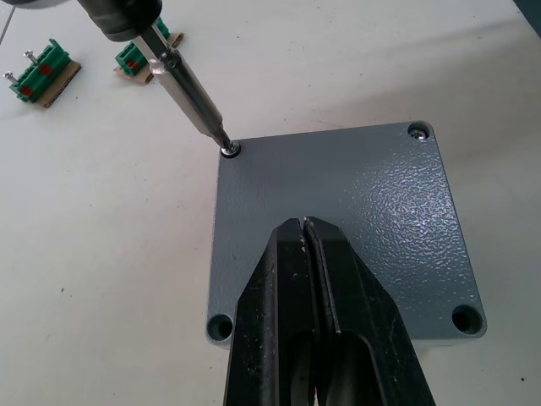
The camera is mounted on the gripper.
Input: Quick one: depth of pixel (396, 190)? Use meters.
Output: 0.108
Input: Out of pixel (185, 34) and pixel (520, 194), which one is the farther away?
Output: pixel (185, 34)
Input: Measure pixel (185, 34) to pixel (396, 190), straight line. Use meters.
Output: 0.218
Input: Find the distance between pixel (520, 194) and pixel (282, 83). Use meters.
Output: 0.145
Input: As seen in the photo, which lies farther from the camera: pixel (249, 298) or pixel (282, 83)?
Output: pixel (282, 83)
